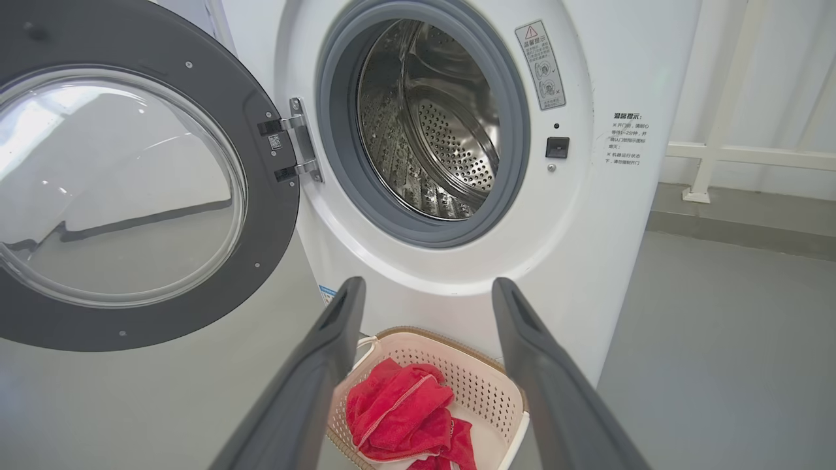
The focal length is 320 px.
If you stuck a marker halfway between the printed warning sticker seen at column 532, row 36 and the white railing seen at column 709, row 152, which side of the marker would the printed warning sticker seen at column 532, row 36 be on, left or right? left
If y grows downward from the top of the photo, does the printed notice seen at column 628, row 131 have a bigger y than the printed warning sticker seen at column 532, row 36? yes
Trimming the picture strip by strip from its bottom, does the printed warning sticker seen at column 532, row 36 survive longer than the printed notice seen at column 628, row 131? yes
